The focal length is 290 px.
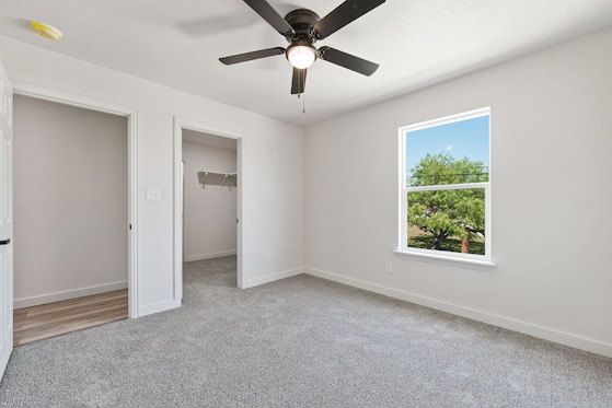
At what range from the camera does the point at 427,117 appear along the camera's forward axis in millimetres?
3186

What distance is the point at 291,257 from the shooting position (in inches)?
176

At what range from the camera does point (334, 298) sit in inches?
135

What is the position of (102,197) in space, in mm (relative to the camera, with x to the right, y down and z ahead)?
(-2628, -83, 3590)

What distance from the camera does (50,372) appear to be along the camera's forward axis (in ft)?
6.02

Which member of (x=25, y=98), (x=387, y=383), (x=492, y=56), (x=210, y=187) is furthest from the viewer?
(x=210, y=187)

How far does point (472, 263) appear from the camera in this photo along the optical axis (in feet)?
9.34

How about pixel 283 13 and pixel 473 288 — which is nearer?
pixel 283 13

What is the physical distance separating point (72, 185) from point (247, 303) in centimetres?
256

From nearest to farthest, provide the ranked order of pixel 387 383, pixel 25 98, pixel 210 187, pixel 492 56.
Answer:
pixel 387 383 < pixel 492 56 < pixel 25 98 < pixel 210 187

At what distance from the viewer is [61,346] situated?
217 cm

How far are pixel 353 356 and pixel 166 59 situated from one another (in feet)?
9.53

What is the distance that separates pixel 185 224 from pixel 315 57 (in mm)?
4572

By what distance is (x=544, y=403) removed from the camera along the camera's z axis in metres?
1.66

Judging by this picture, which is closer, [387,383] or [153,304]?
[387,383]

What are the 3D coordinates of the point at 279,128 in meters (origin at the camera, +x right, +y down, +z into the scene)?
(-0.41, -1.14, 4.31)

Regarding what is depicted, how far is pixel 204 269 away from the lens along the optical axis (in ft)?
15.7

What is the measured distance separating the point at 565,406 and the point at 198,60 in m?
3.51

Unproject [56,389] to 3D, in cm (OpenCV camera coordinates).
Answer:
(-151, 113, 167)

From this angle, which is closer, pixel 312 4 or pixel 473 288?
pixel 312 4

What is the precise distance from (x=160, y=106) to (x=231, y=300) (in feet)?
7.51

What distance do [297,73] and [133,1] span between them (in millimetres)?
1149

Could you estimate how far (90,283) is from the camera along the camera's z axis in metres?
3.48
